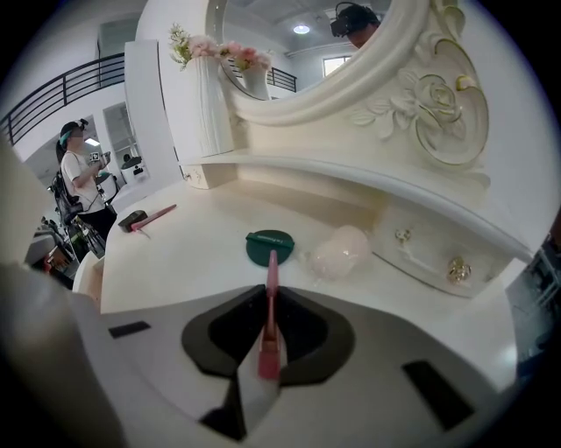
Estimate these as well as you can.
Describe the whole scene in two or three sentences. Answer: A gripper holds a thin pink tool over a cream-white dressing table with a carved mirror frame, a vase of flowers and a few small items on top. Among those items are a dark green rounded object and a pale, translucent lump. In the background, a person in a white T-shirt and headgear stands near some equipment, below a balcony with black railings.
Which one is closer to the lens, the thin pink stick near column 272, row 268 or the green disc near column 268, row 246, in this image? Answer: the thin pink stick
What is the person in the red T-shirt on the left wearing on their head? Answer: The T-shirt is white; they're wearing dark headgear.
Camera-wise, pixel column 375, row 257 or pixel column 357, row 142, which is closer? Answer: pixel column 375, row 257
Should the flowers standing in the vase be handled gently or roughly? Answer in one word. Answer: Gently
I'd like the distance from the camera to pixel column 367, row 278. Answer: 4.3 inches
